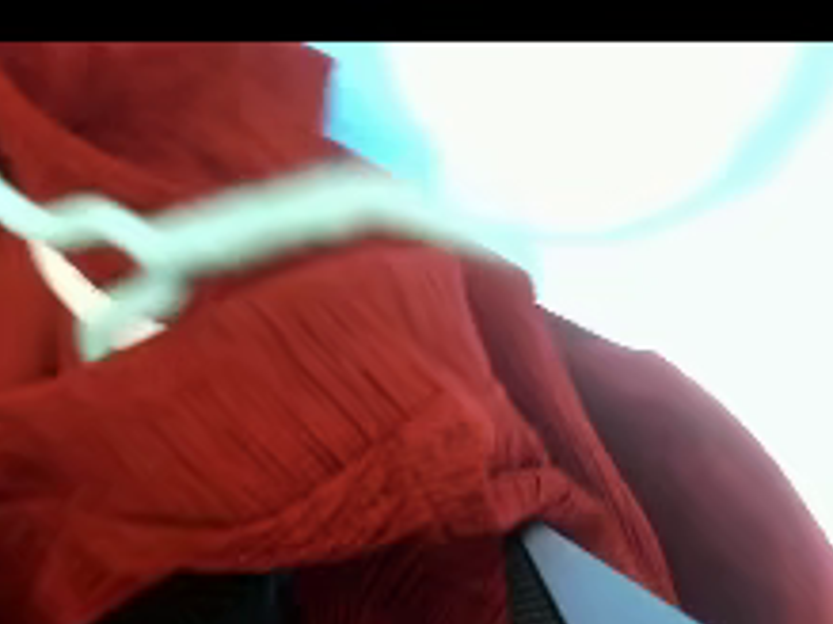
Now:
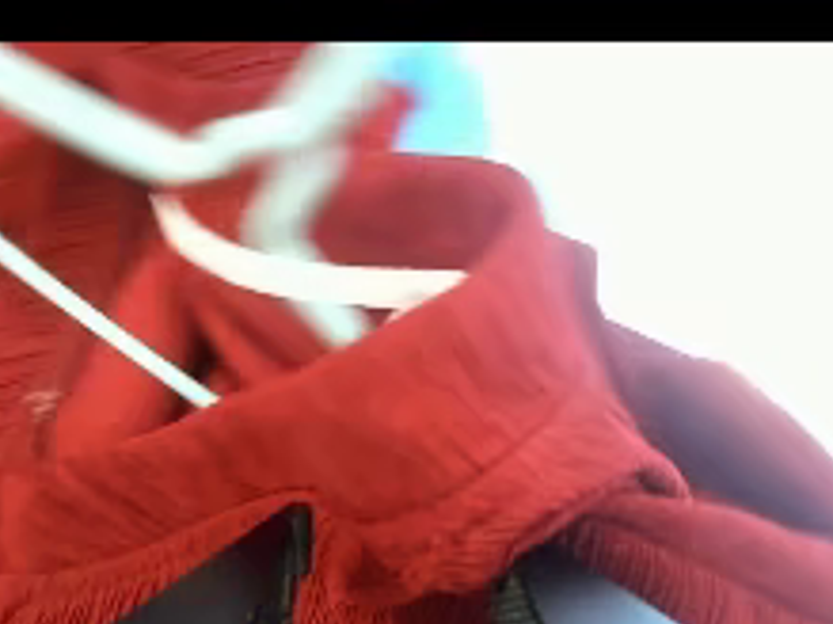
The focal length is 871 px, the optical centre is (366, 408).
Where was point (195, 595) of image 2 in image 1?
on the gripper
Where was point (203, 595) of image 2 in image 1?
on the gripper
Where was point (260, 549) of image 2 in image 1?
on the gripper
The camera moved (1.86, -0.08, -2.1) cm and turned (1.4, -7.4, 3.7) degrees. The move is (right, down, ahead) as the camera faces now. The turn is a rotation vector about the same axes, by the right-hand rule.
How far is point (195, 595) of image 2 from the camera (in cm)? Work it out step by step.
Match in image 1: it moves with the camera, so can't triangulate
Depth ≈ 12.1 cm
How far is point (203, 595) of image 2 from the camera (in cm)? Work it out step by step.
Match in image 1: it moves with the camera, so can't triangulate
Depth ≈ 12.1 cm
